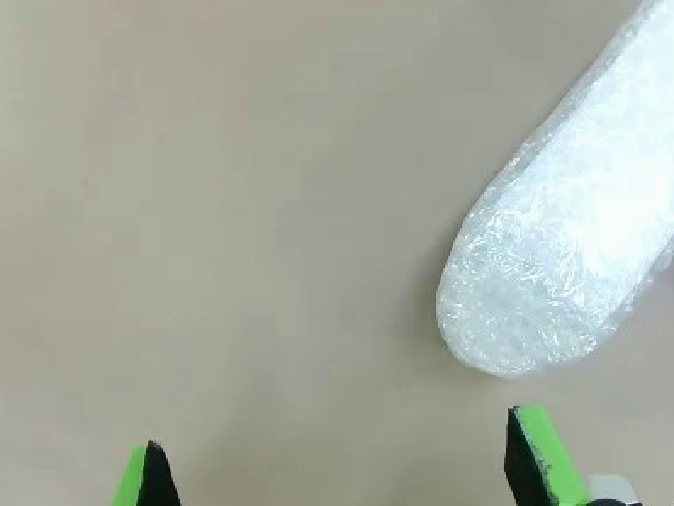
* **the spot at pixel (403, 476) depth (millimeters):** 235
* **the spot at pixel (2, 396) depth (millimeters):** 262
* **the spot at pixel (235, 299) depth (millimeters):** 253
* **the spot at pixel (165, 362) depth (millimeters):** 253
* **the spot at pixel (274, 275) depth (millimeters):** 252
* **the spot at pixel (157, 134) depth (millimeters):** 267
